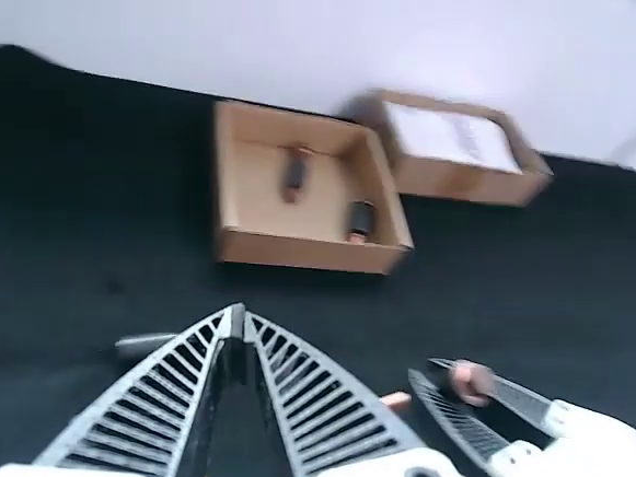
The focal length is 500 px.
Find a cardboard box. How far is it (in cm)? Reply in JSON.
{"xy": [305, 248], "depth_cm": 40.5}
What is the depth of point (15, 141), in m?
0.40
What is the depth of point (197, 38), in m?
0.47
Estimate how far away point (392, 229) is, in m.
0.45
